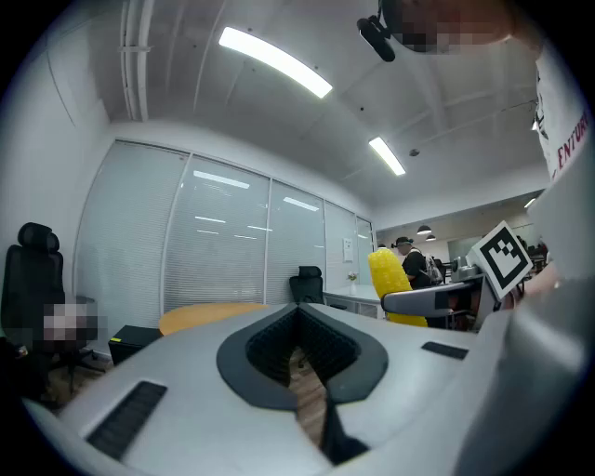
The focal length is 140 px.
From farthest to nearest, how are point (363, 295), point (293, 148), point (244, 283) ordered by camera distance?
point (293, 148), point (363, 295), point (244, 283)

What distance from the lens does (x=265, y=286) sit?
5.227ft

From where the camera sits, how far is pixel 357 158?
2857mm

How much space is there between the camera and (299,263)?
1950 mm

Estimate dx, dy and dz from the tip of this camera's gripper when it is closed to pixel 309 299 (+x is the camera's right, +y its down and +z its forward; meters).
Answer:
(0.140, 0.720, 1.513)

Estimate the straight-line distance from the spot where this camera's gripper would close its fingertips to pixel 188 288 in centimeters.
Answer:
155.9

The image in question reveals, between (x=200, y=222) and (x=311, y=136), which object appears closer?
(x=200, y=222)

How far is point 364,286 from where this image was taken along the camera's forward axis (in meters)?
2.21

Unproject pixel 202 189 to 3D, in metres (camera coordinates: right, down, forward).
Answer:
(-1.066, -0.535, 1.363)

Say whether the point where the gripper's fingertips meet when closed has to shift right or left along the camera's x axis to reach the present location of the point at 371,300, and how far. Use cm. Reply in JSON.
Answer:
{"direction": "right", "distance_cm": 80.6}

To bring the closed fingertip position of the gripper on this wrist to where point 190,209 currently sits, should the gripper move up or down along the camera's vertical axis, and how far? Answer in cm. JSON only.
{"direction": "up", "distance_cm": 34.0}

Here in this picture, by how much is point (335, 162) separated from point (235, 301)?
334.4 cm

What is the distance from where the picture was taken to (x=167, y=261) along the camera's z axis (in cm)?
106.5

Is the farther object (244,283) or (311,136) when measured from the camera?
(311,136)

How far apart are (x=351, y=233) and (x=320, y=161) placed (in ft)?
5.49

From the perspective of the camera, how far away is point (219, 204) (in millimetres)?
1461

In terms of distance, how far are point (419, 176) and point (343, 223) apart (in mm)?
2372

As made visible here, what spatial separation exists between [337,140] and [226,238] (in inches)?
109.06

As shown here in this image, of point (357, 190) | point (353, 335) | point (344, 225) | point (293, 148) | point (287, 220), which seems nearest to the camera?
point (353, 335)

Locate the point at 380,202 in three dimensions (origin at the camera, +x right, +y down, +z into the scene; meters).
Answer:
(2.332, -0.962, 3.519)

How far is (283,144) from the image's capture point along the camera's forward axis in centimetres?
219.2

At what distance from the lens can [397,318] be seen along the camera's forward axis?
0.15 metres

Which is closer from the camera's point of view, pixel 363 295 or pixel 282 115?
pixel 363 295

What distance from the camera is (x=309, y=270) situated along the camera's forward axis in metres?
1.81

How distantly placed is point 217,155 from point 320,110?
188.7 centimetres

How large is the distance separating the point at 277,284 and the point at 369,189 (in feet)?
12.33

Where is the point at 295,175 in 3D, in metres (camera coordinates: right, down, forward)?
(-0.030, -1.020, 2.215)
